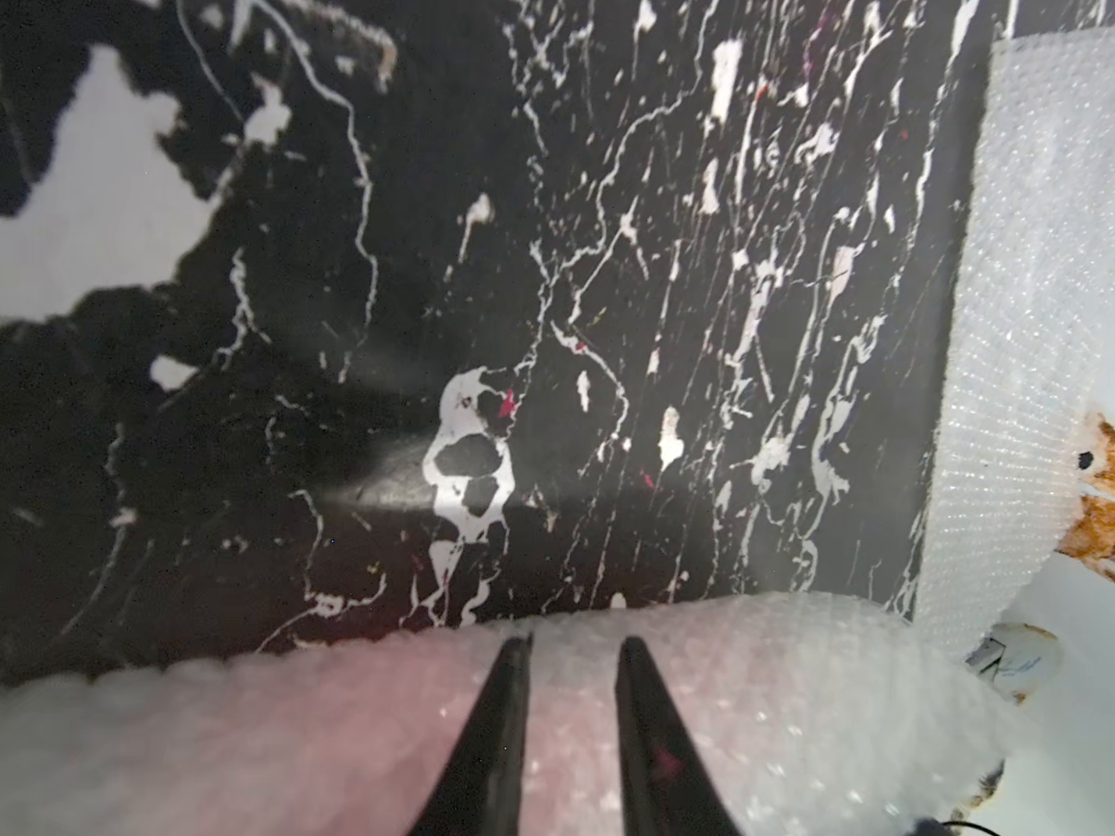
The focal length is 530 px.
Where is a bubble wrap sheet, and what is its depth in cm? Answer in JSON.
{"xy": [1075, 100], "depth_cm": 28.8}
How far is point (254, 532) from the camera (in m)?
0.10
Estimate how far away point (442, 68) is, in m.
0.10
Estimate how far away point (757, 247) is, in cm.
17.0
